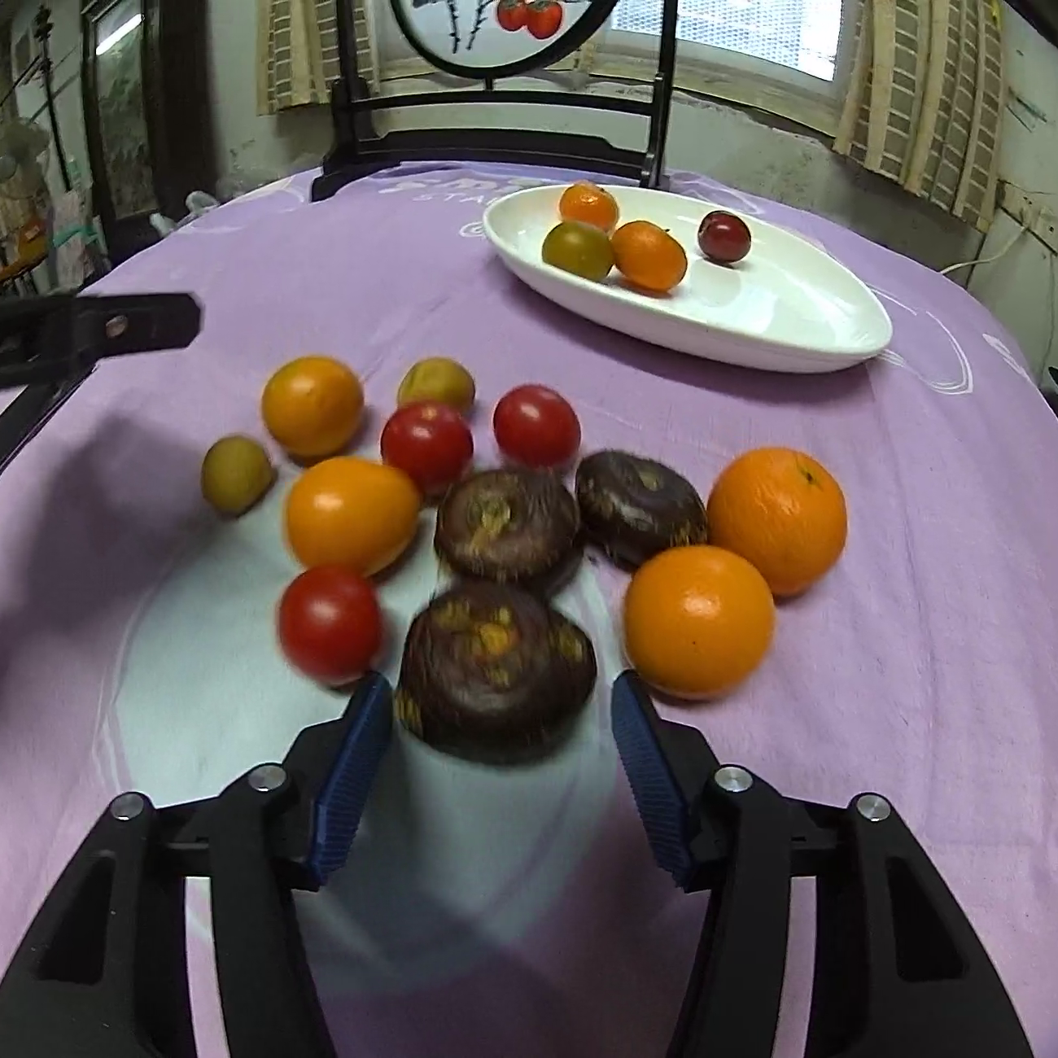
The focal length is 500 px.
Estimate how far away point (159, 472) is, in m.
0.17
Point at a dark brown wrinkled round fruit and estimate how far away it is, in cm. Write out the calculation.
Pixel: (497, 671)
Edge pixels: (403, 653), (592, 692)
Size in the image = sqrt((592 - 403)**2 + (692 - 653)**2) = 193 px
True size ~ 4.4 cm
Distance from the camera = focal length * true size / size in the image = 500 * 4.4 / 193 = 11.4 cm
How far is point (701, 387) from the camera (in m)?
0.20
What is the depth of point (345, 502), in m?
0.13
